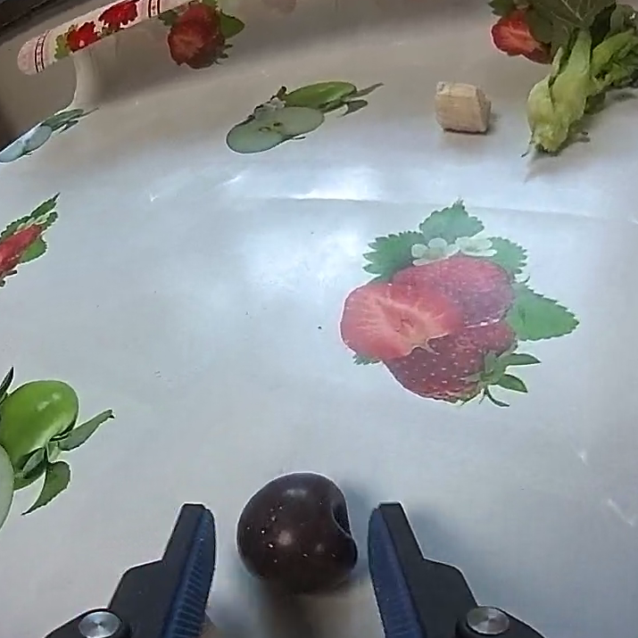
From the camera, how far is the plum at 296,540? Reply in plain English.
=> Relative to the camera, the plum at 296,540 sits at a depth of 112mm.
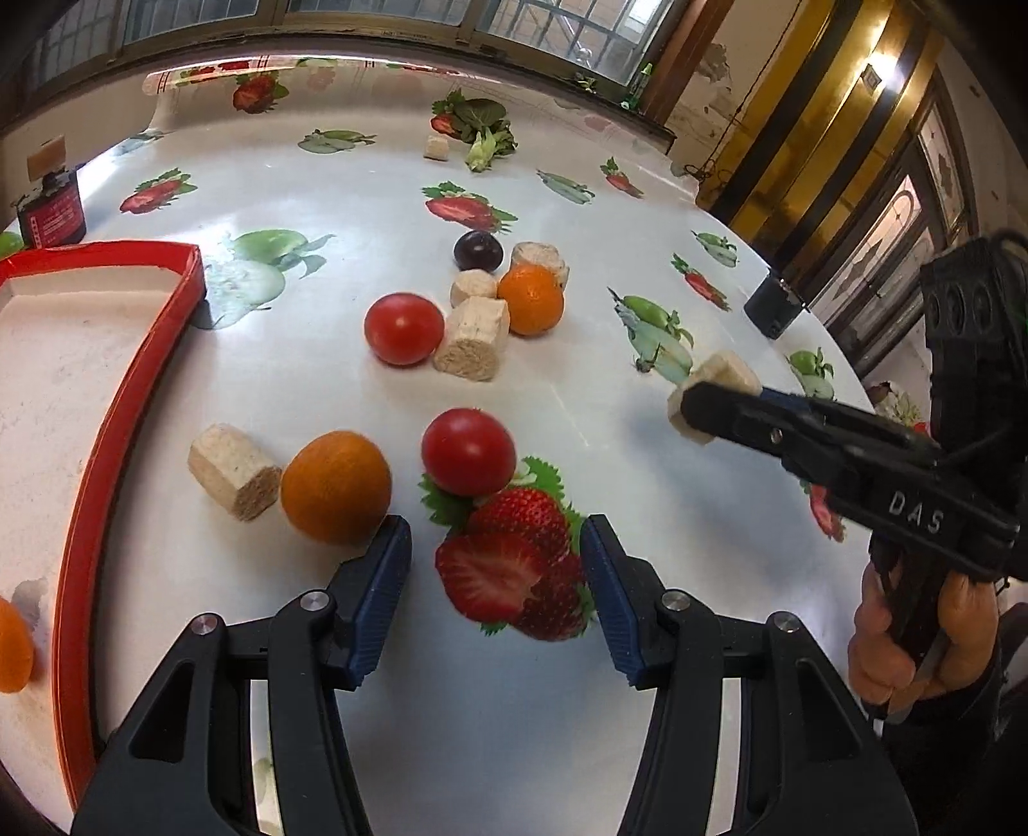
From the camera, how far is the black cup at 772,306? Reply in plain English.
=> Relative to the camera, the black cup at 772,306 sits at a depth of 349mm.
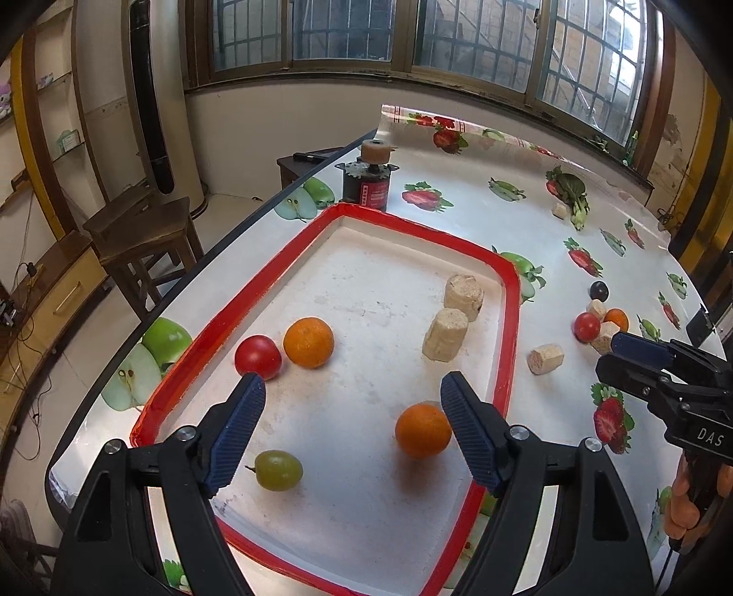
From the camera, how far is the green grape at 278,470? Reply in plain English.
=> Relative to the camera, the green grape at 278,470 sits at a depth of 131mm.
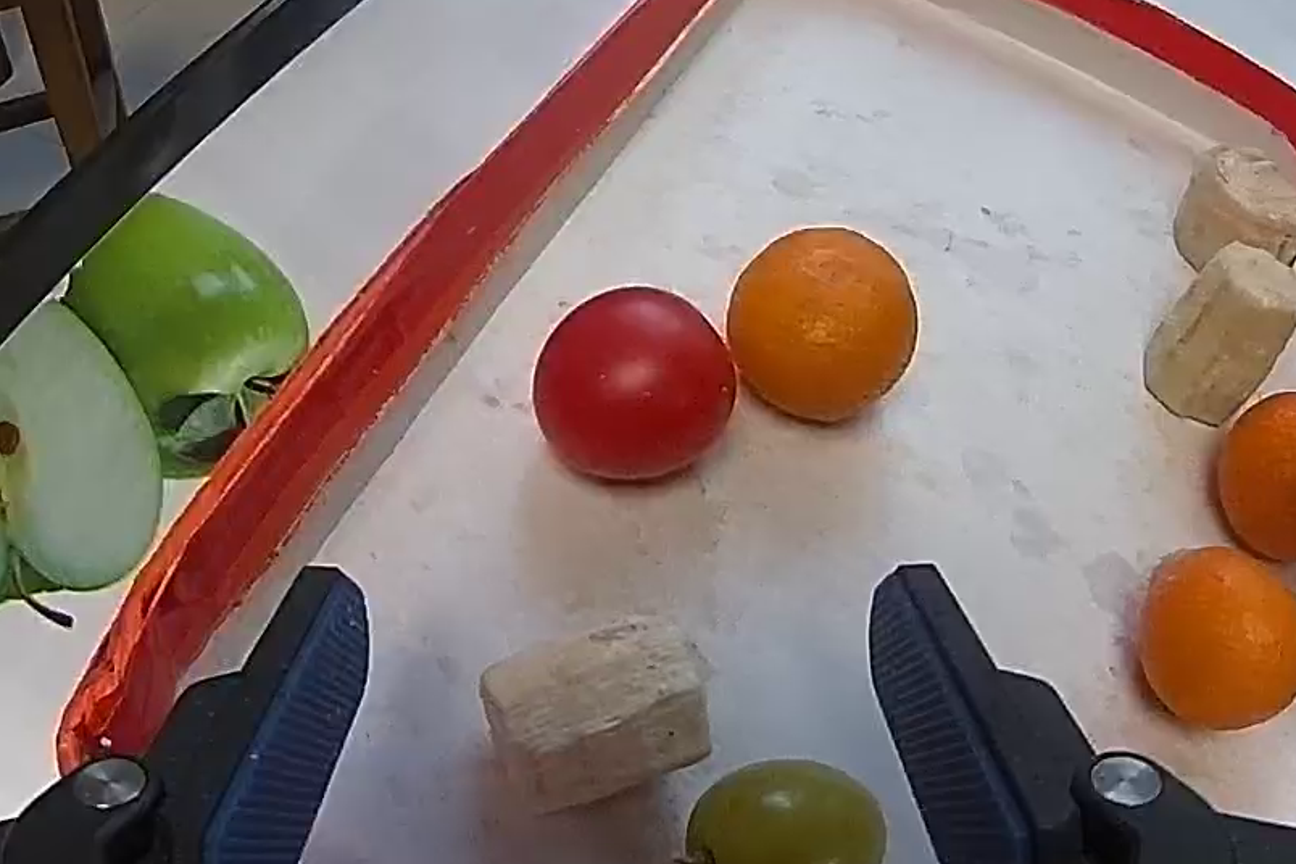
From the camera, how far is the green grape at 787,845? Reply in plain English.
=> Relative to the camera, the green grape at 787,845 sits at a depth of 117mm.
